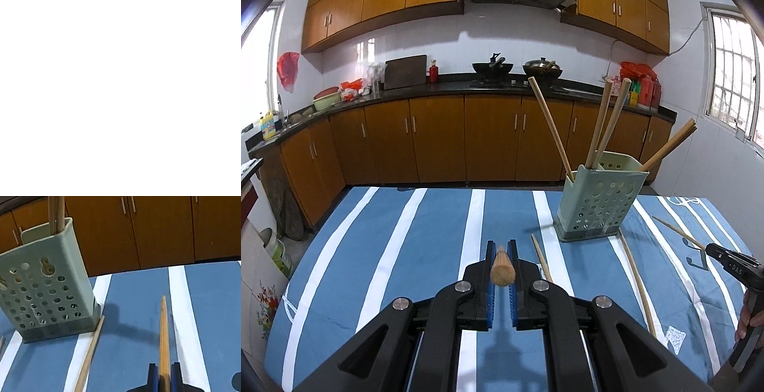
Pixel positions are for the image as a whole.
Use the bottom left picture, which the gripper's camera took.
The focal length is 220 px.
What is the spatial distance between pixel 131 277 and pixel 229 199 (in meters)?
1.20

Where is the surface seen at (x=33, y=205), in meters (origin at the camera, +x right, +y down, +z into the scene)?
(-0.586, -0.572, 1.304)

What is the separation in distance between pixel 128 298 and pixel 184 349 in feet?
0.44

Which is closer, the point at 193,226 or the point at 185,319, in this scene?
the point at 185,319

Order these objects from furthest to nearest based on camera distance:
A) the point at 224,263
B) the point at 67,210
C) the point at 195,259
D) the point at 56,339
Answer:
1. the point at 195,259
2. the point at 67,210
3. the point at 224,263
4. the point at 56,339

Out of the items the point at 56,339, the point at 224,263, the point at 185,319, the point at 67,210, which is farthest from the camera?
the point at 67,210

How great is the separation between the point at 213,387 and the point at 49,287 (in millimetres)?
218

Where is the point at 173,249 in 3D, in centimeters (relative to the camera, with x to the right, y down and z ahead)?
(35.3, -30.3, 146.9)

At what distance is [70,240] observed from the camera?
249 mm

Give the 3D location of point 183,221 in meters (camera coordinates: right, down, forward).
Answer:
(0.388, -0.476, 1.339)

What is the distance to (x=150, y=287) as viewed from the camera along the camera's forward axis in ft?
1.19

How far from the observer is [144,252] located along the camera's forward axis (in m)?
1.49

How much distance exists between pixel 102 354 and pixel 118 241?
125.2 cm

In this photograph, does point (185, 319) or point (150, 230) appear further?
point (150, 230)

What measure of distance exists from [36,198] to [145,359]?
1368mm

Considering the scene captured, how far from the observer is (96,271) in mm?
1586

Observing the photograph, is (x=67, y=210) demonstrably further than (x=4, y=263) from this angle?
Yes

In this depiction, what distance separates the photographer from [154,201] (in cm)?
128.1

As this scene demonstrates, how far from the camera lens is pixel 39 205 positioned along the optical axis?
4.274 feet

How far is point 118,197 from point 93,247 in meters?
0.38

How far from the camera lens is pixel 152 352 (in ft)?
0.84

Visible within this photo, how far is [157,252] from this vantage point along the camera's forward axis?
148.3 centimetres

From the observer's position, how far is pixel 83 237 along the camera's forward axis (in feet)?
4.71
